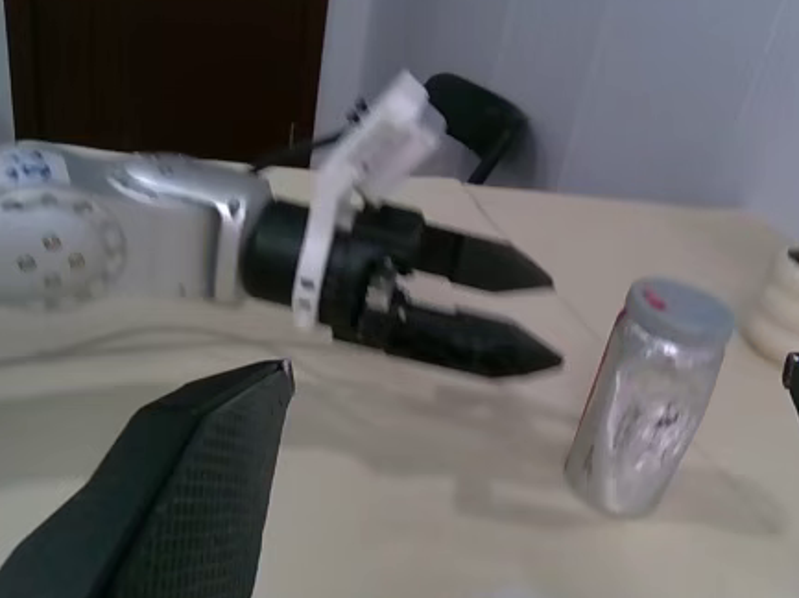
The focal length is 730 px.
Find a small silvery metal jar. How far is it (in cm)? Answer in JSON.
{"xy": [672, 331], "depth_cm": 33.1}
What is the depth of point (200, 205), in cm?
29.8
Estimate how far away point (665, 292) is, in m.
0.35
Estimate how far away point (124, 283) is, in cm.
30.3
